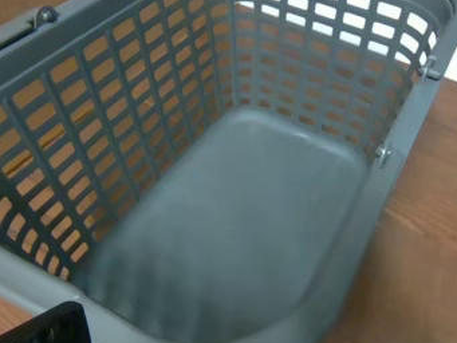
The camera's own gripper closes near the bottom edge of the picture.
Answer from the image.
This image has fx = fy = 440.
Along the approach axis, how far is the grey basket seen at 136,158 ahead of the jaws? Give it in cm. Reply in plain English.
The forward distance from the fingertips along the tool axis to the grey basket seen at 136,158 is 38.6 centimeters.
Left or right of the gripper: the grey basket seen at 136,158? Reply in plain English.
Relative to the end effector, the grey basket seen at 136,158 falls on the left.
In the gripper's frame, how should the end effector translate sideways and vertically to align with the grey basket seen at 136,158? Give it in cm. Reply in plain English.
The alignment correction needed for the grey basket seen at 136,158 in the end effector's frame is 18.1 centimeters to the left and 13.4 centimeters down.
